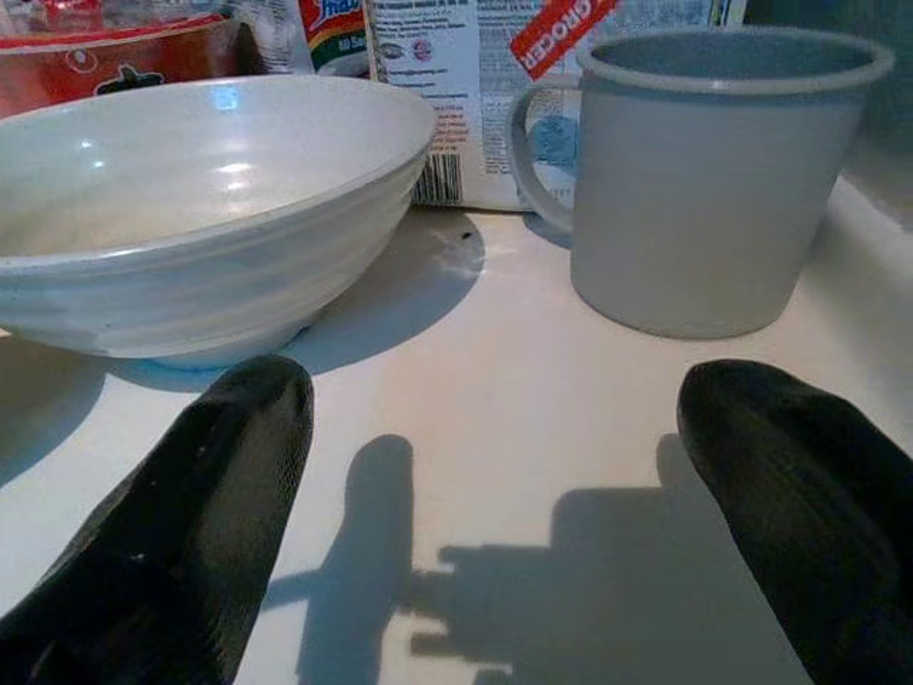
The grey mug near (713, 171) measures 11 cm across.
